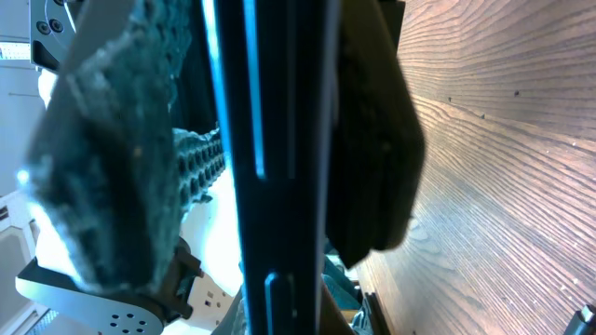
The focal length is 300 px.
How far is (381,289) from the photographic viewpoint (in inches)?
19.38

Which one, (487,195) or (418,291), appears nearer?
(487,195)

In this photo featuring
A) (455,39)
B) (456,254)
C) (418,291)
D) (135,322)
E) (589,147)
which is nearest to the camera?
(589,147)

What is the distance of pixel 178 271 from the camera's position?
0.312 metres

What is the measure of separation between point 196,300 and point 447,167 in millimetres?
305

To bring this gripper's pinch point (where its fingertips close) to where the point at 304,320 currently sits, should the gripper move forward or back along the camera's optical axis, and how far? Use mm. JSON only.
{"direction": "back", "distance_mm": 36}

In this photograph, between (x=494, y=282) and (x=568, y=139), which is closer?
(x=568, y=139)

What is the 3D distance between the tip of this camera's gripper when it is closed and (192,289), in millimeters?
266

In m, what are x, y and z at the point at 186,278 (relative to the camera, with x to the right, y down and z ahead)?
(-0.115, 0.120, 0.320)

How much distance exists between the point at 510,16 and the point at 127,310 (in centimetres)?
42.2

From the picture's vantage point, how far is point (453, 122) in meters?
0.325

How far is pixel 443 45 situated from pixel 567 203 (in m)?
0.234

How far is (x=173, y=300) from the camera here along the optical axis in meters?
0.290

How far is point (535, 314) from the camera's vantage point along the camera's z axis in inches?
8.25

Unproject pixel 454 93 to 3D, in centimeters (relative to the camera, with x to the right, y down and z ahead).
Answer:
(17.4, -7.9, 32.7)

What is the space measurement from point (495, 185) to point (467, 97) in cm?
9.9

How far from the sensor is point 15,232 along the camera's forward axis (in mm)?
2364

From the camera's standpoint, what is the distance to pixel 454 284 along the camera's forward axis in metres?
0.302

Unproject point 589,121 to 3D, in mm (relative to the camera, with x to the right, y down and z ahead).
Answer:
(180, -27, 183)

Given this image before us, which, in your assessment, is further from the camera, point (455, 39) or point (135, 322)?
point (455, 39)

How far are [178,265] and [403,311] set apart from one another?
0.300 meters

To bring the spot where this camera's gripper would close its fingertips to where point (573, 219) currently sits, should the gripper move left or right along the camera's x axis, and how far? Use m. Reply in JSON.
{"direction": "right", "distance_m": 0.176}

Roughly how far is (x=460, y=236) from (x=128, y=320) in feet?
1.071

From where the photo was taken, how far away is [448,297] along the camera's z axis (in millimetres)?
311

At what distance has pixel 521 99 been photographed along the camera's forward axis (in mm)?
236

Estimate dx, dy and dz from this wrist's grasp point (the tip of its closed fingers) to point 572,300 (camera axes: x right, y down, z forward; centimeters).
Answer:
(17.2, 4.9, 9.1)

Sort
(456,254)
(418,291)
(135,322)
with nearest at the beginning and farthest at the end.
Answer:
(135,322) → (456,254) → (418,291)
